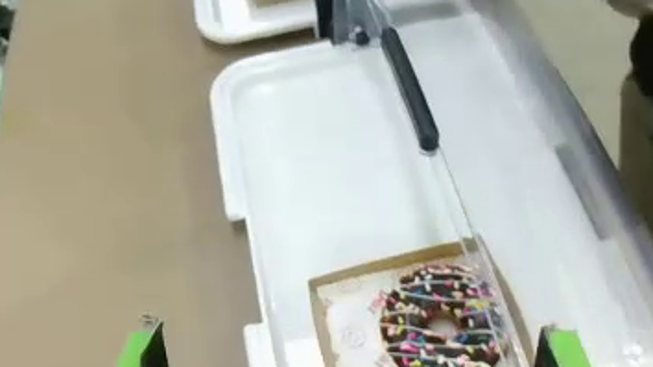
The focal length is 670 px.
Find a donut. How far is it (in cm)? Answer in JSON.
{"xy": [445, 292], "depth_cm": 47.1}
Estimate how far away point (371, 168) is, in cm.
58.5
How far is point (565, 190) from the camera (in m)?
0.538
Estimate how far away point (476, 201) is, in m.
0.551
